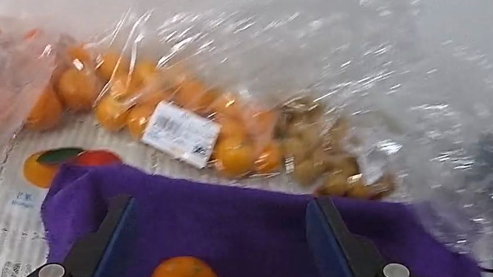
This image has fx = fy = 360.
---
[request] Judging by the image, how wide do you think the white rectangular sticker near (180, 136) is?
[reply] 4.1 centimetres.
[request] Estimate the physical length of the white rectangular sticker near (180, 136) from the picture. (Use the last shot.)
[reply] 6.1 centimetres.
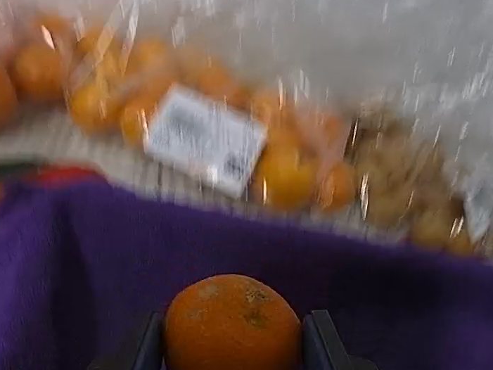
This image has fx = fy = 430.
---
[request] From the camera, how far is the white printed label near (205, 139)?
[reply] 22.8 centimetres.
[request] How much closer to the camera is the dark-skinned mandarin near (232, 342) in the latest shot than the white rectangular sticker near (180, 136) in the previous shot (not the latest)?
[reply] 18.7 centimetres.
